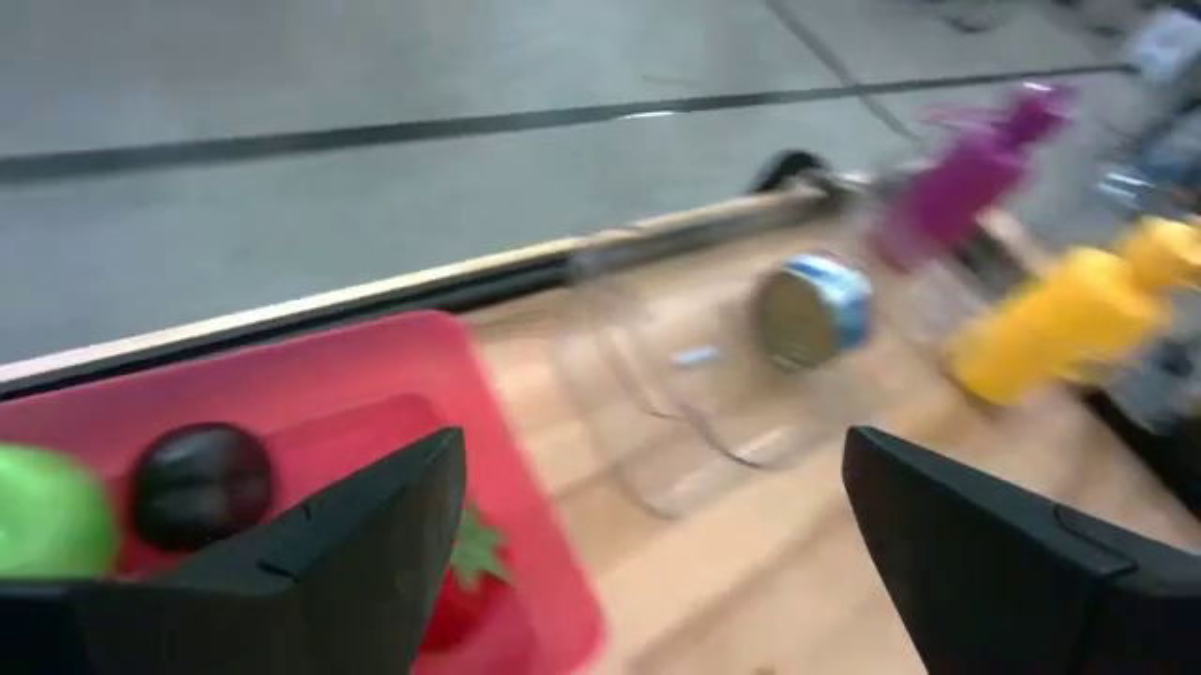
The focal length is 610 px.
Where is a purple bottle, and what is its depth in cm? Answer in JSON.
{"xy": [967, 169], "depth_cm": 52.0}
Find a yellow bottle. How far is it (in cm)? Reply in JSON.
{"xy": [1061, 323], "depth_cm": 45.8}
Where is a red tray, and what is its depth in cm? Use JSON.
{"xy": [535, 563], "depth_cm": 29.2}
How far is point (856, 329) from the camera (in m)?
0.42
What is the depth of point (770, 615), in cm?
35.6
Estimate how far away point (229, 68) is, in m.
1.63
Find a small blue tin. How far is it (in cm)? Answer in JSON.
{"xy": [811, 312], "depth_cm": 42.3}
